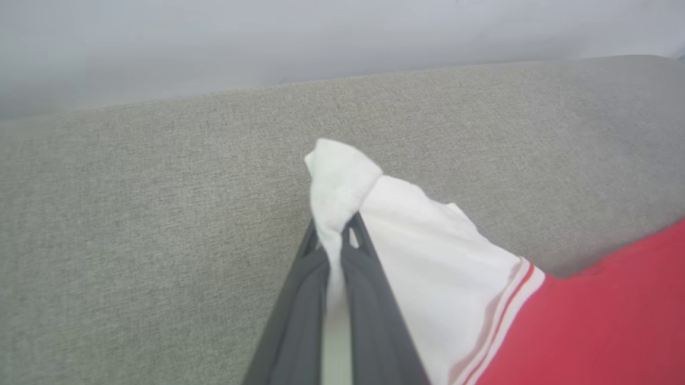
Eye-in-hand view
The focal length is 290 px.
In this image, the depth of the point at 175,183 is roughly 201 millimeters.
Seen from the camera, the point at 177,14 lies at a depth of 329 millimeters.
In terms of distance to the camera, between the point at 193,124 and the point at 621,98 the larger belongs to the point at 621,98.
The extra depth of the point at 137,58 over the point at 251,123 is 134 millimeters.
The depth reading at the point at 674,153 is 305 millimeters.
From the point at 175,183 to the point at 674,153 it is 508 millimeters.
